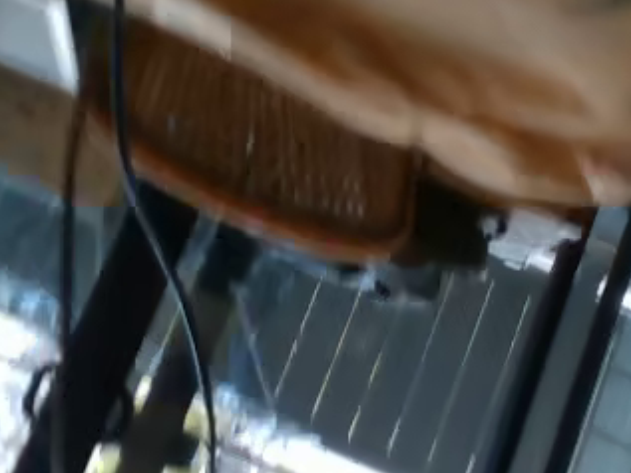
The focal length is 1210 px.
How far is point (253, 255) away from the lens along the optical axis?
3031 mm

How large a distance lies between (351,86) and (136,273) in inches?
78.38

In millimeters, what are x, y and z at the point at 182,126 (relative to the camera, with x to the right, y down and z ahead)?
(-181, -150, 1640)

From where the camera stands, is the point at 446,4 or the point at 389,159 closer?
the point at 446,4

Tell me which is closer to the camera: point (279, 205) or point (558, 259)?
point (279, 205)

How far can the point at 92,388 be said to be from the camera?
8.614 feet

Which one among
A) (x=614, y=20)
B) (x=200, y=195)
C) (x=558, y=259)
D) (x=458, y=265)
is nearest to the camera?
(x=614, y=20)

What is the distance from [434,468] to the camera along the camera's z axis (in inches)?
133.05

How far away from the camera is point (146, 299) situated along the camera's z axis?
2638mm

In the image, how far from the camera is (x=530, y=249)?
2.37 metres

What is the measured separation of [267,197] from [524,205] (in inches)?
30.55

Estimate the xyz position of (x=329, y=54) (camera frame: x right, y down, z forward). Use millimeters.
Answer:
(8, -99, 657)

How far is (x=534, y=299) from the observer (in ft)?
10.99

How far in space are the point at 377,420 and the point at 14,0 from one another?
1814mm

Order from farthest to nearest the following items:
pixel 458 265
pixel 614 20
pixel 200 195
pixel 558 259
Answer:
pixel 558 259, pixel 458 265, pixel 200 195, pixel 614 20

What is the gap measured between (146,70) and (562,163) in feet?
3.53

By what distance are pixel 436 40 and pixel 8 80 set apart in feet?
7.00

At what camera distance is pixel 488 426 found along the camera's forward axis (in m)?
3.38

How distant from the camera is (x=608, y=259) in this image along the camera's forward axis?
3.22 meters

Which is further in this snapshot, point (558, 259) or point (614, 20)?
point (558, 259)

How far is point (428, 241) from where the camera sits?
2.22 m

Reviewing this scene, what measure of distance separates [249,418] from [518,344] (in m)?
0.77

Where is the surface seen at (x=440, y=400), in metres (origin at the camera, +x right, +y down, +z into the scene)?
(0.348, 0.455, 3.367)
